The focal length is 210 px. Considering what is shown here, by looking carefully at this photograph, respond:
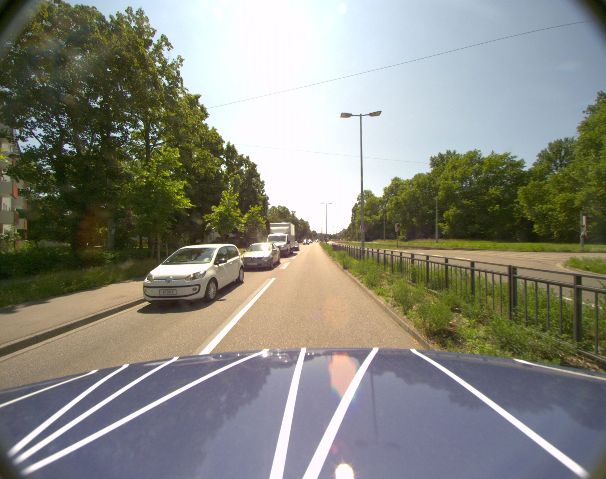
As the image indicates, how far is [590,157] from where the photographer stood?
32557 mm

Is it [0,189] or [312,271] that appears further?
[0,189]

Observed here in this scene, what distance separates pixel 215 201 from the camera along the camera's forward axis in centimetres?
2421

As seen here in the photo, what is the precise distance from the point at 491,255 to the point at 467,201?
1643 inches

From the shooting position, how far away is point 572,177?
3308 cm

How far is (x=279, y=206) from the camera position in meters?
64.6

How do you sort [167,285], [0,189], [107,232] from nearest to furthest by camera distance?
[167,285]
[107,232]
[0,189]

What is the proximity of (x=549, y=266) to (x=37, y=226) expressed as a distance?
78505 millimetres

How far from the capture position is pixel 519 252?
66.4 feet

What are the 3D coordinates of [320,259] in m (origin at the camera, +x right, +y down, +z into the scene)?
(1.31, 1.42, 16.74)

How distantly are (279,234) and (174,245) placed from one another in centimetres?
915

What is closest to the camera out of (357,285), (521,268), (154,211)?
(357,285)

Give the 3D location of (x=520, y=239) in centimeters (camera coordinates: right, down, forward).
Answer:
(4836, -58, 4768)

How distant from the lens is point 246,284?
8255 millimetres

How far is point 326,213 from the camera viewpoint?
42.9 m

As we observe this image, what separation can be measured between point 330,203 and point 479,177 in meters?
46.0

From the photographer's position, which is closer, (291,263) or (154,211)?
(154,211)

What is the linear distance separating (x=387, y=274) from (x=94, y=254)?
15491mm

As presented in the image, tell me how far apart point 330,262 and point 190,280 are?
10.9 meters

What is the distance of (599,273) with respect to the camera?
339 inches

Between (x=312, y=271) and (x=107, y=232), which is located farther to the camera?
(x=107, y=232)

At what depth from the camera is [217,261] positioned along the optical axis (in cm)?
678

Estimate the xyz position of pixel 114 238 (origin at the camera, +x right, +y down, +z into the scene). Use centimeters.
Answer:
(-1330, -26, 1495)
